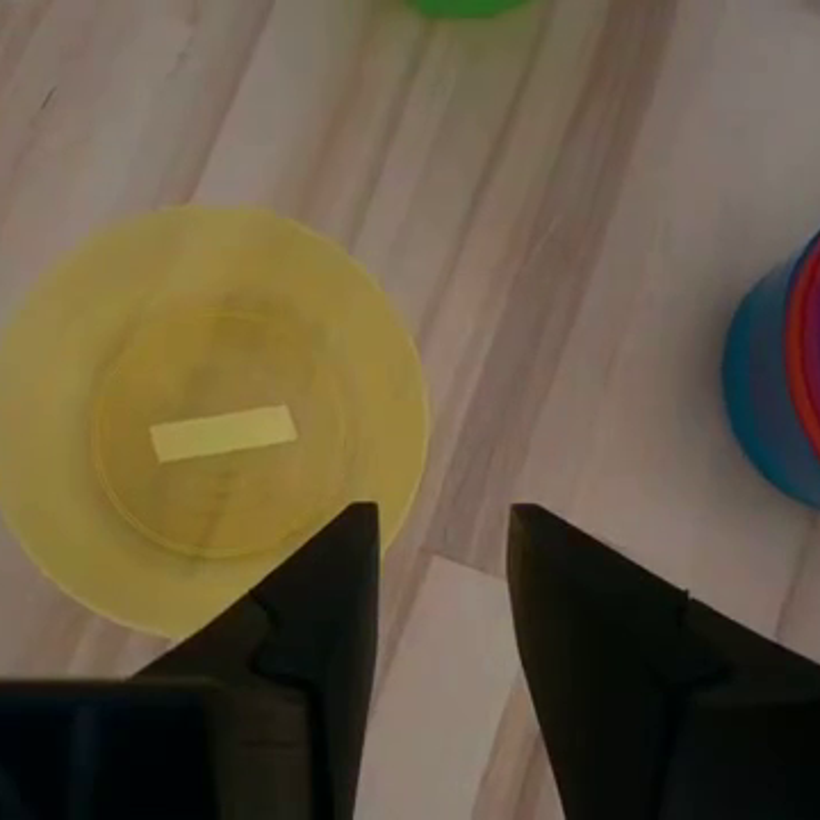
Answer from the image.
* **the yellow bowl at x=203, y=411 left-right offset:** 0.07 m left
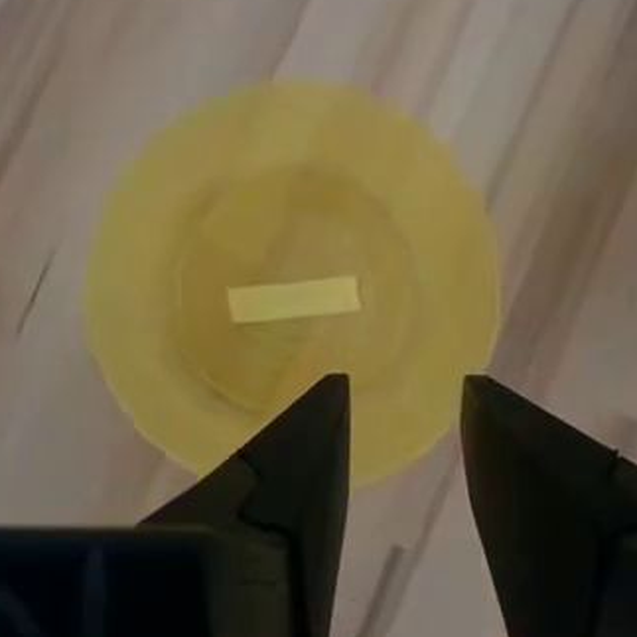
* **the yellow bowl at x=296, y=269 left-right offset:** 0.03 m left
